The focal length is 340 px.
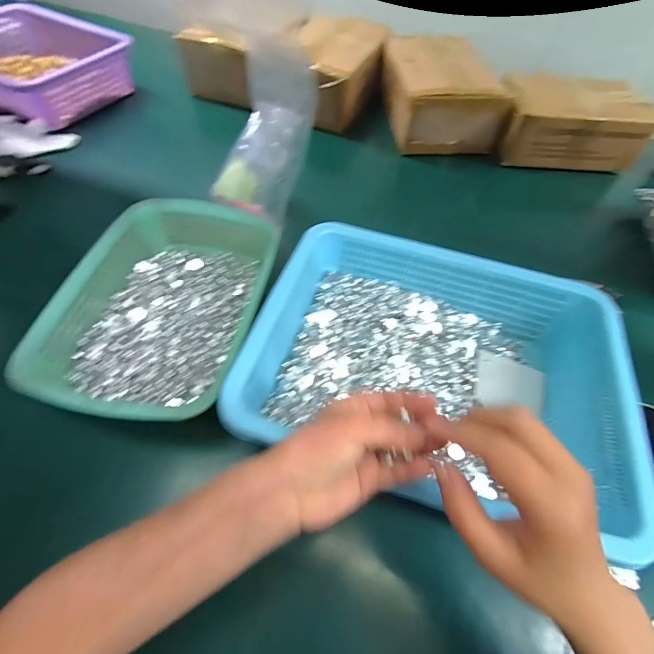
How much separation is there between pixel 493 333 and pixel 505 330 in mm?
25

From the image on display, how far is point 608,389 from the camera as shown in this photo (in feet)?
1.096

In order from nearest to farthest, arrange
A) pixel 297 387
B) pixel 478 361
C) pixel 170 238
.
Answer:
pixel 297 387 → pixel 478 361 → pixel 170 238

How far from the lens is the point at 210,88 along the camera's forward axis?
82.7cm

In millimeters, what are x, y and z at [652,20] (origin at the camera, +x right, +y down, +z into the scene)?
(1375, -1299, 1425)

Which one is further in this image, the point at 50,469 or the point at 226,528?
the point at 50,469

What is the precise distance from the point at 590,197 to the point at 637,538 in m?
0.800

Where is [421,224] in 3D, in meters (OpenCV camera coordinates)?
(0.232, -0.251, 0.829)

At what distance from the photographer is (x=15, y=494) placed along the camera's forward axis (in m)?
0.714

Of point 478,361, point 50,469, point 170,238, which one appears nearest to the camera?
point 478,361

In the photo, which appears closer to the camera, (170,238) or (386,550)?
(386,550)

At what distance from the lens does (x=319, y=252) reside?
443 millimetres

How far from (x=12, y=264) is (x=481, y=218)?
3.388 ft

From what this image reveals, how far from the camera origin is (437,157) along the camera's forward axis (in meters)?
0.751

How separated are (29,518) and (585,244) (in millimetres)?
1437

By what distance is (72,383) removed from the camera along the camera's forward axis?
0.373 meters

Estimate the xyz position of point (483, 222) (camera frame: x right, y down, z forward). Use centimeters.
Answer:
(38.4, -25.6, 82.7)

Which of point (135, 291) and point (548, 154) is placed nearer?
point (135, 291)

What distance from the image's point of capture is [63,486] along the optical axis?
0.786m

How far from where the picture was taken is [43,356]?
0.370 m

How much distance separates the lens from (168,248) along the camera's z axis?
1.701 ft

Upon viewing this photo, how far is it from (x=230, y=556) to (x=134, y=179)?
2.837ft

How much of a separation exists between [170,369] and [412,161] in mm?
673
